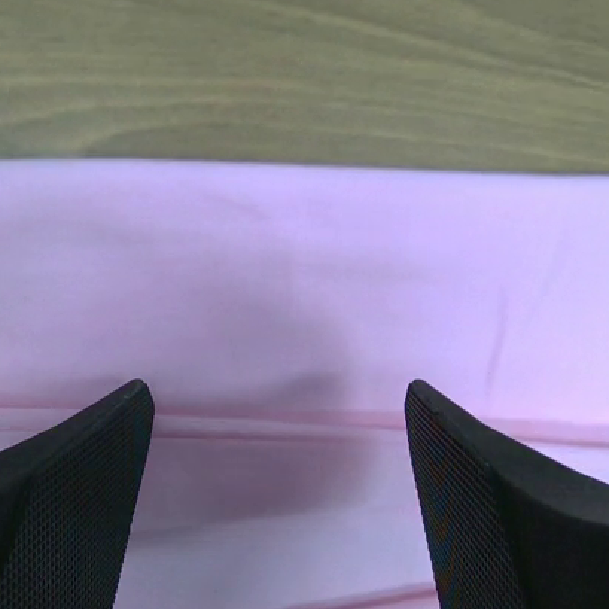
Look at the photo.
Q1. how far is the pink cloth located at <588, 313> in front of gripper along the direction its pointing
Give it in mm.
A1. 46 mm

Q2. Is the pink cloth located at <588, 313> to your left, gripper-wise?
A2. no

